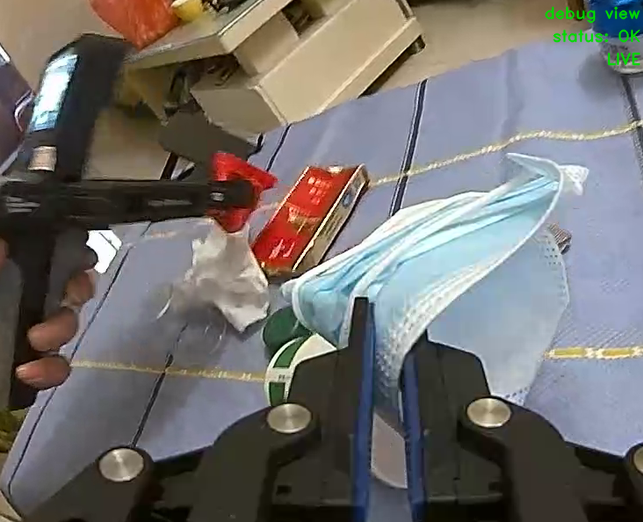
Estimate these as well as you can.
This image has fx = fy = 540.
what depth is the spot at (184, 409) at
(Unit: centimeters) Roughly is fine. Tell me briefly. The depth at the spot at (184, 409) is 34 centimetres.
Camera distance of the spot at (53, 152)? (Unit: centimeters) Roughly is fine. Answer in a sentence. Relative to the camera, the spot at (53, 152) sits at a depth of 25 centimetres.
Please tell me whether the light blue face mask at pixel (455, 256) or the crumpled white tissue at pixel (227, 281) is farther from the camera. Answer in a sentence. In this photo, of the light blue face mask at pixel (455, 256) and the crumpled white tissue at pixel (227, 281), the more distant one is the crumpled white tissue.
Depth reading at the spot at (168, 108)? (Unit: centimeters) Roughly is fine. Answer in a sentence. The picture puts the spot at (168, 108) at a depth of 211 centimetres.
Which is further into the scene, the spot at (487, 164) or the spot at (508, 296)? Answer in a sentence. Of the spot at (487, 164) and the spot at (508, 296), the more distant from the viewpoint is the spot at (487, 164).
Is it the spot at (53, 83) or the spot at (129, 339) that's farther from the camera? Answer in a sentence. Comparing the spot at (53, 83) with the spot at (129, 339), the object at greater depth is the spot at (129, 339).
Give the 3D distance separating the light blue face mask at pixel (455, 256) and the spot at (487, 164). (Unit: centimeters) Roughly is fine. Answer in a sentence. The segment joining the light blue face mask at pixel (455, 256) and the spot at (487, 164) has a length of 23 centimetres.
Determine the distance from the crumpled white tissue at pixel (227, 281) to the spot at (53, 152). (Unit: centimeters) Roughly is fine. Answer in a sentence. Taking depth into account, the crumpled white tissue at pixel (227, 281) and the spot at (53, 152) are 16 centimetres apart.
